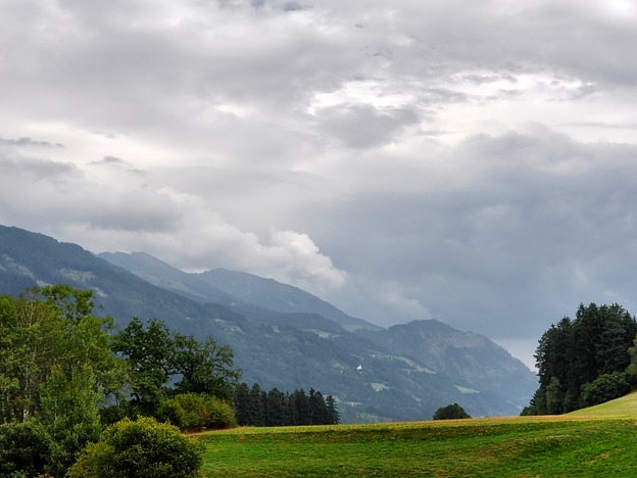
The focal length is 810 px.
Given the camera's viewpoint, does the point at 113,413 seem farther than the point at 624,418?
Yes

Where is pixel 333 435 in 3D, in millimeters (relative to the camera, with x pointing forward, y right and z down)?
(65318, 1267, 15855)

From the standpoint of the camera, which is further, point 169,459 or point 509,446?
point 509,446

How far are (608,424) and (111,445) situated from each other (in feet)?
113

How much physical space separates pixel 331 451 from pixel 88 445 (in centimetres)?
1842

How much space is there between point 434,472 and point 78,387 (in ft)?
81.9

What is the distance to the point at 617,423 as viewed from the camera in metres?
57.2

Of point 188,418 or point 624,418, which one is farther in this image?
point 188,418

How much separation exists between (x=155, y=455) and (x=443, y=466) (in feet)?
58.7

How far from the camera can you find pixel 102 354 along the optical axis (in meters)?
74.0

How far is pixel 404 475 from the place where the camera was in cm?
4963

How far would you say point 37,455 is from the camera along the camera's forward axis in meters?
52.6

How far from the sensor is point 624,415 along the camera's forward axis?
218ft

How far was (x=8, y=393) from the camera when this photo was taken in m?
69.6

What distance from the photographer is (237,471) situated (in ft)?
175

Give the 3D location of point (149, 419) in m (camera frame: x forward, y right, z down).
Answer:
(46.57, -9.45, 10.18)

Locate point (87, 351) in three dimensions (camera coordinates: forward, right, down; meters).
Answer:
(72.45, -20.03, 9.86)

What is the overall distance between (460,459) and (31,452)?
27.3m

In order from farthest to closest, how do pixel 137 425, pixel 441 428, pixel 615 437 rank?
pixel 441 428
pixel 615 437
pixel 137 425

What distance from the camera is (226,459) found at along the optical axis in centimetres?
5988

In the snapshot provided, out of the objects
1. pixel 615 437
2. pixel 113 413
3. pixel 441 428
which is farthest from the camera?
pixel 113 413

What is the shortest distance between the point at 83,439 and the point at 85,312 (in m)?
28.7

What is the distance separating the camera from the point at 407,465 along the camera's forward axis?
52.0 meters
